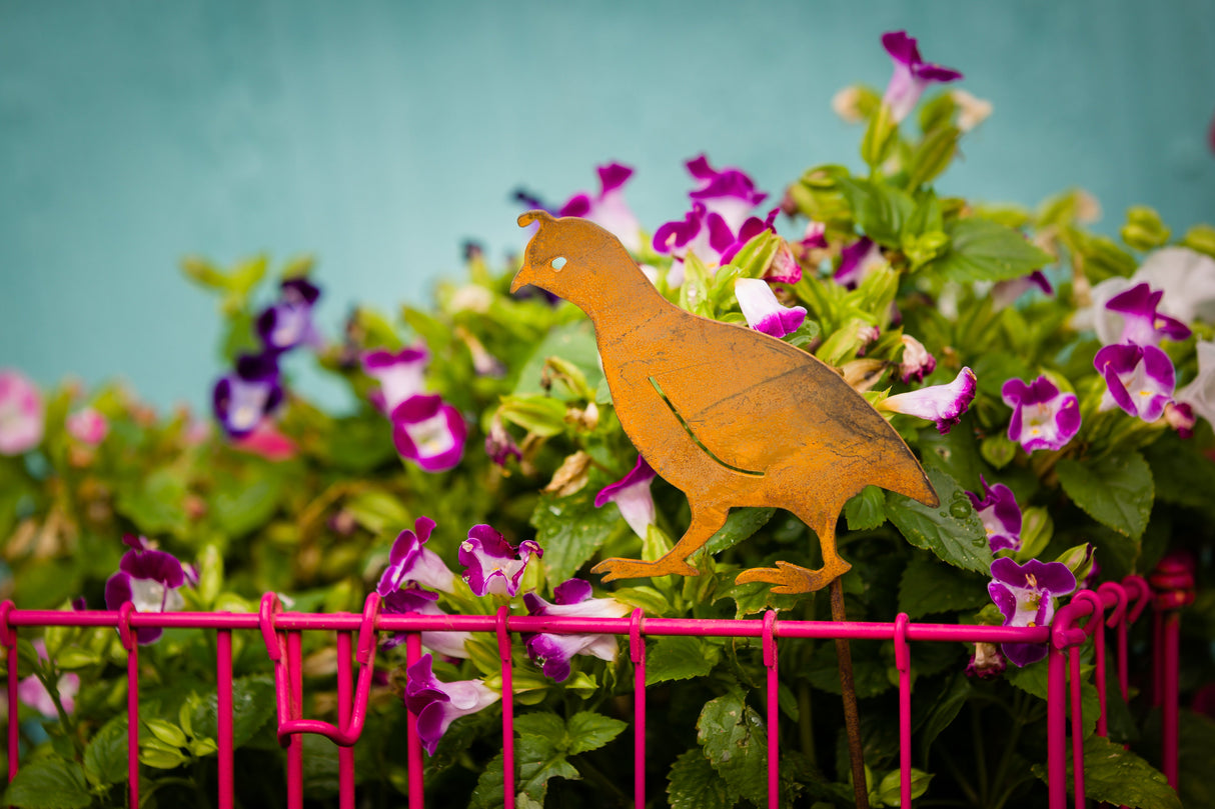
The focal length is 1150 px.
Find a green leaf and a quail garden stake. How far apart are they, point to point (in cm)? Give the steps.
Green leaf: at (1119, 778), depth ≈ 41.0 cm
Quail garden stake: at (726, 419), depth ≈ 39.9 cm
Gap in the image plane ≈ 19.1 cm
Depth gap = 41.0 − 39.9 = 1.1 cm
Distance = √(gap in the image plane² + depth gap²) = √(19.1² + 1.1²) = 19.1 cm
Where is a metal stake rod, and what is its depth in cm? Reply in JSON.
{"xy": [848, 699], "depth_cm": 41.1}
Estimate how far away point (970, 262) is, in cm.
51.2
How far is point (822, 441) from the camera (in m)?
0.393
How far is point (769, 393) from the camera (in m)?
0.394
